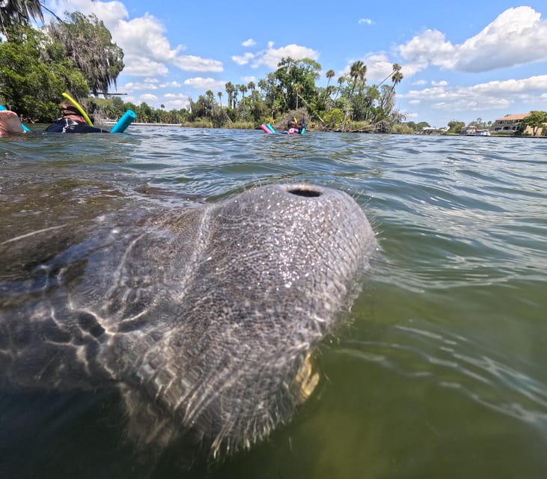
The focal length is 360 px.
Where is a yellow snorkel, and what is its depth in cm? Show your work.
Pixel: (78, 108)
Edges: (65, 93), (92, 126)
Apparent span = sqrt((92 - 65)**2 + (126 - 93)**2) = 43 px
Physical span ~ 38.0 cm
Depth = focal length * physical span / apparent span = 360 * 38.0 / 43 = 318.1 cm
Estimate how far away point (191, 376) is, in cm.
134.2
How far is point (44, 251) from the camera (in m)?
1.451
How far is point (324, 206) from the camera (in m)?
1.381
